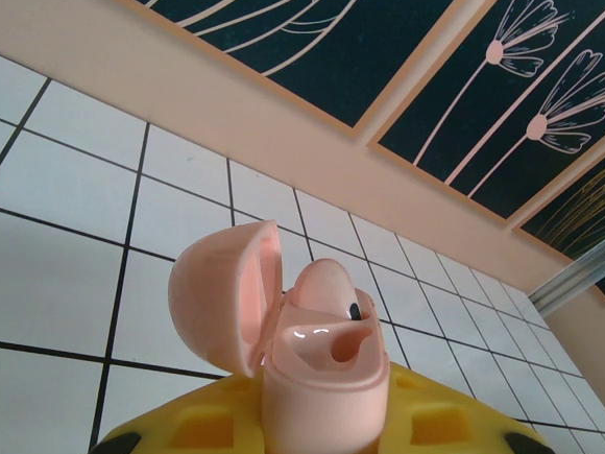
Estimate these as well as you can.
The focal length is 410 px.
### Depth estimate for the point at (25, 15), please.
38.4cm

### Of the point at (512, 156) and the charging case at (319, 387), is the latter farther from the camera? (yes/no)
No

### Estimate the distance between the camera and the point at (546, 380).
61.3cm

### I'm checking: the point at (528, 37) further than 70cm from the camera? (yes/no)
No

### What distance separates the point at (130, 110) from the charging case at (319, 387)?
47.0cm

